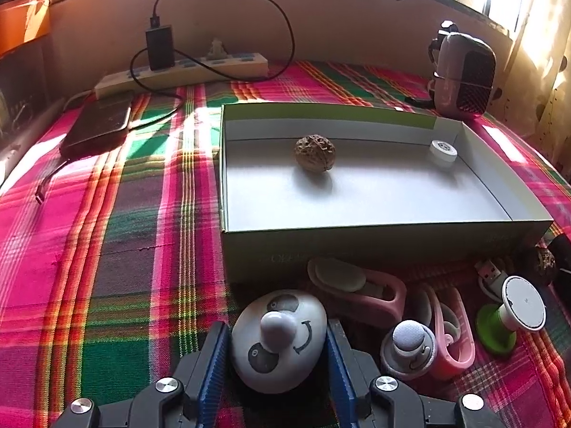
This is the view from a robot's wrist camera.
Q1. What's the minimum gripper opening that fits around the walnut? Round it.
A1. 1 in.

Q2. Give the depth of the white cap relative to the camera. Round it.
A2. 9 in.

Q3. I'd like the distance from the camera to the walnut. Round it.
A3. 8 in.

Q4. What's the length of the vector from the power strip at column 184, row 72 to the walnut at column 315, row 153? Round it.
A4. 11 in.

Q5. depth from camera for the power strip
Round it.
A5. 13 in.

Q6. camera to the dark phone distance pls
Round it.
A6. 9 in.

